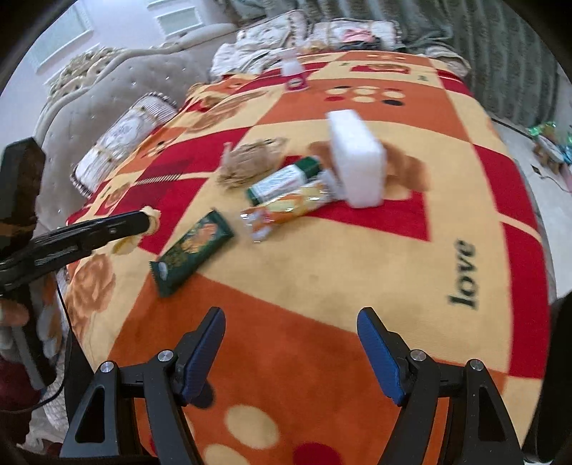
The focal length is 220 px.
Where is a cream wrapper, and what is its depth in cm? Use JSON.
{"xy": [154, 216], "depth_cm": 18.0}
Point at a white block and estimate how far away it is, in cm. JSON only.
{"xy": [358, 157], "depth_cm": 13.6}
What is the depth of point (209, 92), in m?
0.716
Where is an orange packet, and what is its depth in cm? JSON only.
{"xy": [286, 211], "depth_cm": 18.0}
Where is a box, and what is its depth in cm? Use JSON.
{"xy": [284, 179], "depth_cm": 19.0}
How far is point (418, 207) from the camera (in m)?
0.163
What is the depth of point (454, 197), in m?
0.157
